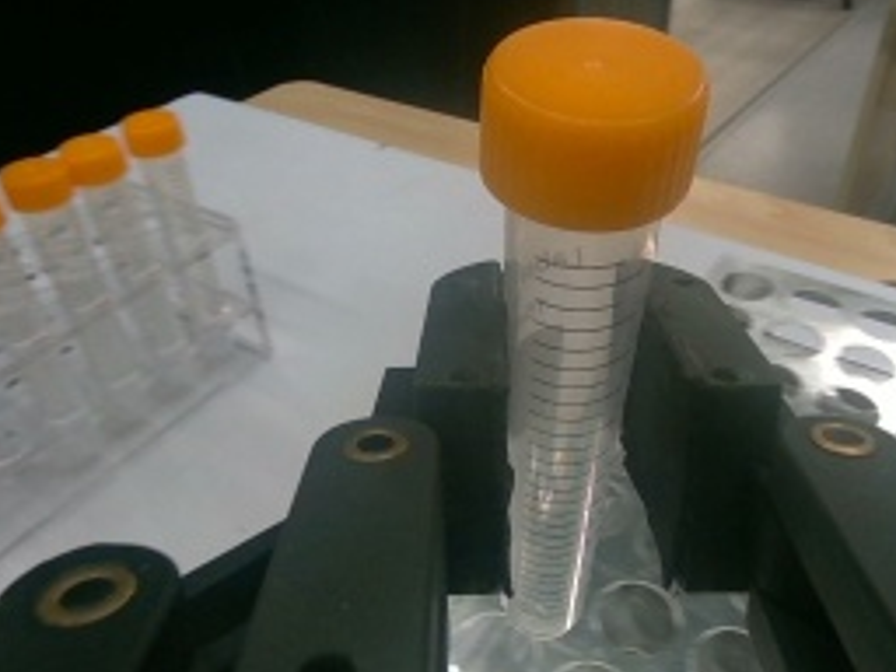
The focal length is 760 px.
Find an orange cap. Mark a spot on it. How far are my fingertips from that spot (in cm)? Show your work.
Where the fingertips would meet: pixel (570, 380), depth ~ 11.2 cm
Orange cap: pixel (589, 82), depth ~ 6.5 cm
Ahead = object depth - fingertip depth = 6.5 - 11.2 = -4.7 cm
Right of the fingertips ~ -0.2 cm
Down from the fingertips ~ -2.8 cm
Total distance = sqrt(ahead**2 + right**2 + down**2) = sqrt((-4.7)**2 + (-0.2)**2 + (-2.8)**2) = 5.5 cm
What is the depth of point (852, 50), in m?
2.668
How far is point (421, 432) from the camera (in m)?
0.075
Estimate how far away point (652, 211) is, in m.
0.070
